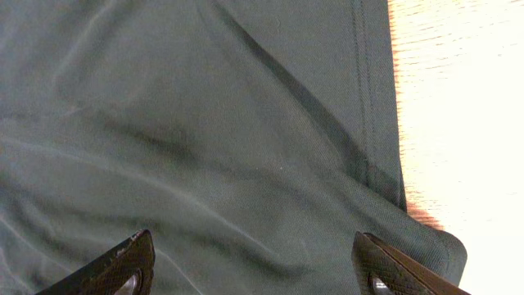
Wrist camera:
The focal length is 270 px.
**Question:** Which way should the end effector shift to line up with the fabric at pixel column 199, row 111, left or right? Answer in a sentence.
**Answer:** For alignment with the fabric at pixel column 199, row 111, the direction of travel is left.

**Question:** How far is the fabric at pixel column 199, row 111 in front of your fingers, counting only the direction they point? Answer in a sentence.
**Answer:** For the fingertips to be even with the fabric at pixel column 199, row 111, the arm must advance 11.6 cm.

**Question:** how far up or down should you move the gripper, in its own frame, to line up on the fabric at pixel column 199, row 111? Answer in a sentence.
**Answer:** On the wrist cam picture, the fabric at pixel column 199, row 111 is away from where the fingers aim, vertically, by 1.3 cm up.

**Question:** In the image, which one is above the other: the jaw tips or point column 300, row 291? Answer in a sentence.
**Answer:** In the image, the jaw tips are above point column 300, row 291.

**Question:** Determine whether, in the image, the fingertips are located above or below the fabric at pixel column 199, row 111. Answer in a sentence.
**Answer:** In the image, the fingertips are below the fabric at pixel column 199, row 111.

